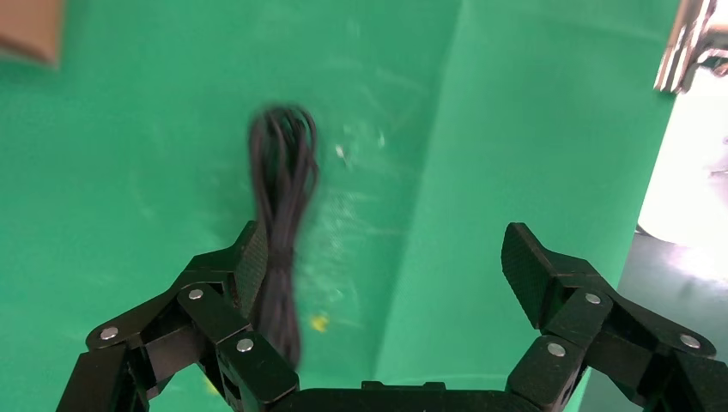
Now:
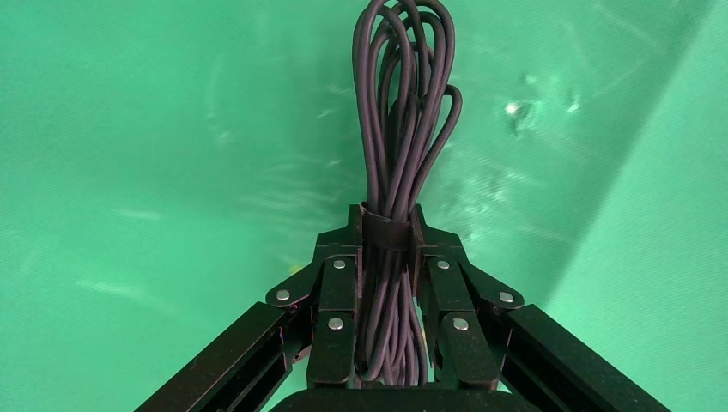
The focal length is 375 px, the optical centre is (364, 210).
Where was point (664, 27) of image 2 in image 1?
[426, 79]
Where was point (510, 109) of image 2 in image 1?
[339, 151]
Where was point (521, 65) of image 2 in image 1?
[337, 121]
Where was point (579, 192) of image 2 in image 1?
[400, 198]
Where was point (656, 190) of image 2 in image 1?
[453, 186]
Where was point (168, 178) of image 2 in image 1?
[111, 244]
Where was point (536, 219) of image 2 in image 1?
[376, 222]
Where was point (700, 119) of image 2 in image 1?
[468, 133]
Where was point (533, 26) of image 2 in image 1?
[339, 94]
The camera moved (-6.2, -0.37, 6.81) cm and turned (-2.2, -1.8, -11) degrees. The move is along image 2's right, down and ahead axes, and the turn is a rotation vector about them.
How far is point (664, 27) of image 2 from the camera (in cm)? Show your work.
Match in image 1: (426, 79)
Lens distortion: small
Corrected for the turn = (426, 79) rotated by (2.2, 1.8, 11) degrees = (465, 78)
Disparity in x = 465 - 664 = -199 px
Pixels from centre = 465 - 364 = 101 px
Depth = (focal length * move right - pixels from centre * move ahead) / disparity = (375 * (-6.2) - 101 * 6.81) / (-199) = (-2325 - 687.81) / (-199) = -3012.81 / (-199) = 15.1 cm
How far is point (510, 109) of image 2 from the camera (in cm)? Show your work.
Match in image 1: (339, 151)
Lens distortion: small
Corrected for the turn = (339, 151) rotated by (2.2, 1.8, 11) degrees = (364, 134)
Disparity in x = 364 - 510 = -146 px
Pixels from centre = 364 - 364 = 0 px
Depth = (focal length * move right - pixels from centre * move ahead) / disparity = (375 * (-6.2) - 0 * 6.81) / (-146) = (-2325 - 0) / (-146) = -2325 / (-146) = 15.9 cm
